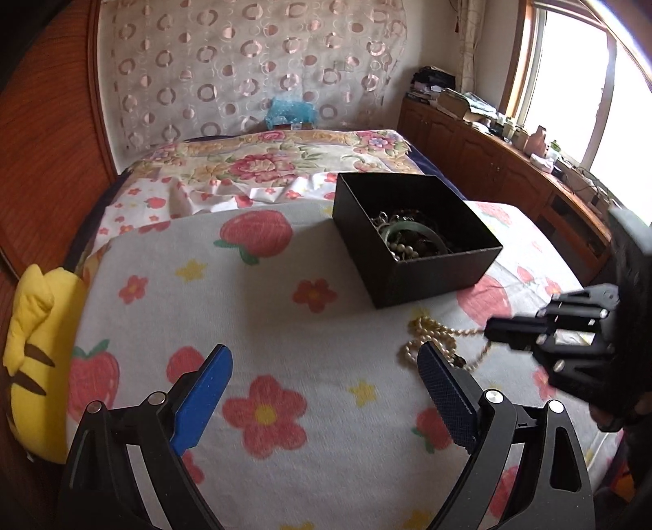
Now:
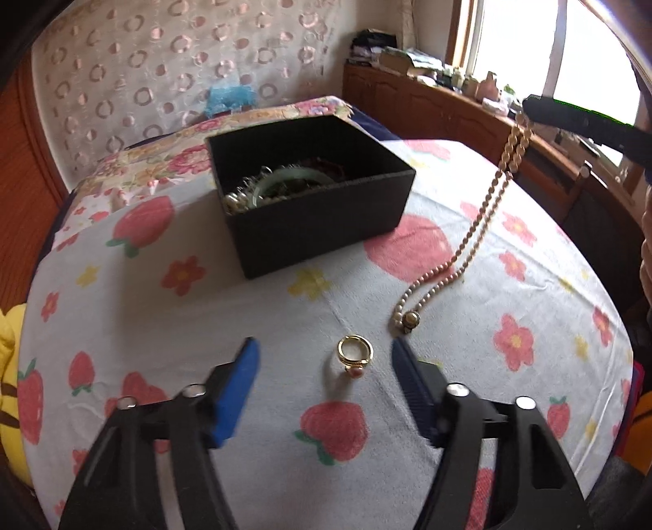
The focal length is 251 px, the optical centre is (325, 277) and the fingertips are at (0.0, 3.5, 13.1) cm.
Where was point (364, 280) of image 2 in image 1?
[457, 322]
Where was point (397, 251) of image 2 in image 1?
[477, 303]
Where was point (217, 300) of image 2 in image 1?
[351, 322]
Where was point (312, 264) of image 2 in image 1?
[422, 304]
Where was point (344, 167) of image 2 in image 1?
[438, 224]
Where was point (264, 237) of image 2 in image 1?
[407, 282]
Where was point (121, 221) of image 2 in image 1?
[228, 224]
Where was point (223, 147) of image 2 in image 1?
[355, 188]
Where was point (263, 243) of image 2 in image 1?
[403, 285]
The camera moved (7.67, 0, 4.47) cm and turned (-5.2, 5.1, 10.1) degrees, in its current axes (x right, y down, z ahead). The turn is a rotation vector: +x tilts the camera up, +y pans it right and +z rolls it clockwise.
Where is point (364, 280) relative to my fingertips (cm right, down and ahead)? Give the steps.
Match in image 1: (457, 322)
Lens distortion: too large to triangulate
Depth ~ 16.6 cm
Right of the camera = (x - centre x) * depth / focal length = (364 - 325) * 16.6 / 251 = 2.6 cm
Down from the camera = (y - centre y) * depth / focal length = (280 - 277) * 16.6 / 251 = 0.2 cm
Offset = (right, down, depth) - fingertips = (2.6, 0.2, 16.6) - (0.0, 3.5, 13.1) = (2.6, -3.3, 3.5) cm
If I closed now, would that point be between the fingertips? no
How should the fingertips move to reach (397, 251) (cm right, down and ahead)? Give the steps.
Match in image 1: (477, 303)
Lens distortion: too large to triangulate
Depth ~ 18.4 cm
Right of the camera ~ 5.4 cm
Down from the camera ~ -2.0 cm
Offset = (right, down, depth) - fingertips = (5.4, -2.0, 18.4) - (0.0, 3.5, 13.1) = (5.4, -5.5, 5.3) cm
If I closed now, would that point be between the fingertips? no
